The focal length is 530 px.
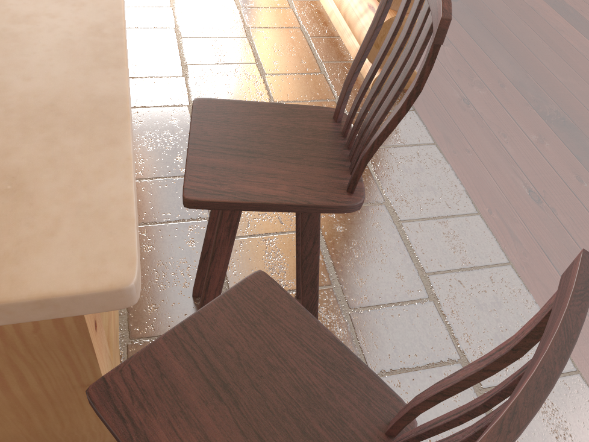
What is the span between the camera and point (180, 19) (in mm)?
3425

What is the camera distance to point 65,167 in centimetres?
63

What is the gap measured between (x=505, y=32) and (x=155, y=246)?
3080 mm

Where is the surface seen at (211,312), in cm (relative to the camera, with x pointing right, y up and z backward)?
(-15, -17, -99)

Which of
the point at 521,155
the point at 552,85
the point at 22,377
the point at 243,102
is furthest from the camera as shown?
the point at 552,85

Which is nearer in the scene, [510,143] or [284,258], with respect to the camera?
[284,258]

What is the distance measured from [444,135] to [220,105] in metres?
1.82

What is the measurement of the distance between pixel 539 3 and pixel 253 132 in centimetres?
393

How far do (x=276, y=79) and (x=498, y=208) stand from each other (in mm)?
1427

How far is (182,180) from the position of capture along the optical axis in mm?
2434

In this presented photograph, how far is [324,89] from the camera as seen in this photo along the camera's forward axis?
3.08 m

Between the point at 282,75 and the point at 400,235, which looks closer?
the point at 400,235

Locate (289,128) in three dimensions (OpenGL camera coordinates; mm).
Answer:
(-12, 241, -1394)

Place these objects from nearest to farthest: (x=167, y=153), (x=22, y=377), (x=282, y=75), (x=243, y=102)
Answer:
(x=22, y=377) < (x=243, y=102) < (x=167, y=153) < (x=282, y=75)

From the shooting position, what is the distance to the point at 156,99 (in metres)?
2.82

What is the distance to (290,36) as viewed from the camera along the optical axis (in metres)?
3.45

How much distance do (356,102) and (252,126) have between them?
0.89 feet

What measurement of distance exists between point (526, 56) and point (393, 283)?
7.71ft

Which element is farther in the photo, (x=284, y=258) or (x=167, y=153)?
(x=167, y=153)

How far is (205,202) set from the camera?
1.18 meters

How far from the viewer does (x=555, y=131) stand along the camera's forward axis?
121 inches

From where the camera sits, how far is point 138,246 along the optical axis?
57 cm

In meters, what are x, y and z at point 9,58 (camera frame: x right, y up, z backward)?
(-0.41, 0.23, -0.77)
